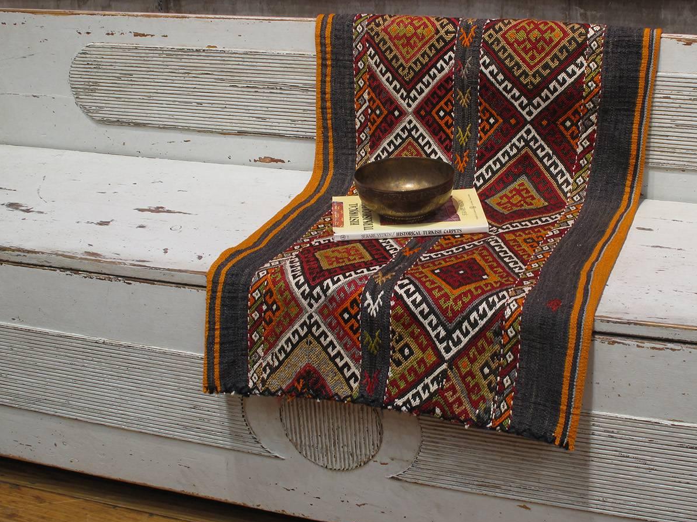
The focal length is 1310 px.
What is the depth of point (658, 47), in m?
2.154
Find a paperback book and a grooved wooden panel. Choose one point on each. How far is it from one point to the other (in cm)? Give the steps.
Paperback book: at (384, 227), depth ≈ 209.7 cm
Grooved wooden panel: at (676, 127), depth ≈ 218.7 cm
Gap in the image plane ≈ 50.9 cm
Depth gap = 218.7 − 209.7 = 9.0 cm
Straight-line distance = √(gap in the image plane² + depth gap²) = √(50.9² + 9.0²) = 51.7 cm
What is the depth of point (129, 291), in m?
2.037
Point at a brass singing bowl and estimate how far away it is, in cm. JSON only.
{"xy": [405, 186], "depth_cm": 220.3}
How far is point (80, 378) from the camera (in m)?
2.128
